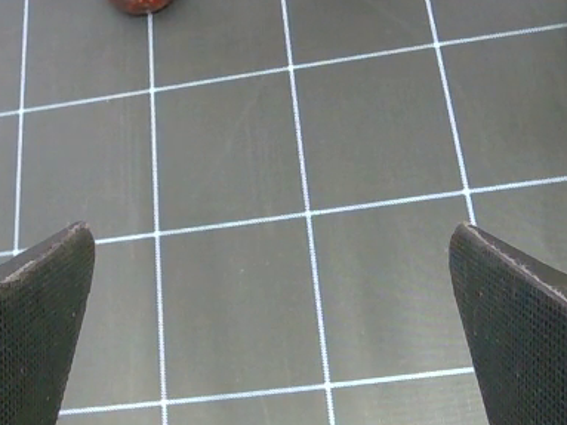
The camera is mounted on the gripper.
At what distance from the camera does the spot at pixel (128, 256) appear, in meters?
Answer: roughly 0.396 m
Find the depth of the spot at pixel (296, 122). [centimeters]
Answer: roughly 40.1 cm
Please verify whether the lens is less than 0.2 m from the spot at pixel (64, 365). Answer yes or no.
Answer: yes
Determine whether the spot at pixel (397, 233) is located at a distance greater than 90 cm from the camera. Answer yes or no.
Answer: no
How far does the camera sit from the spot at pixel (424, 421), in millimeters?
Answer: roughly 348 mm
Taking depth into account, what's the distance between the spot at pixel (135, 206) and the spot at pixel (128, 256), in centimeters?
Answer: roughly 3.5 cm
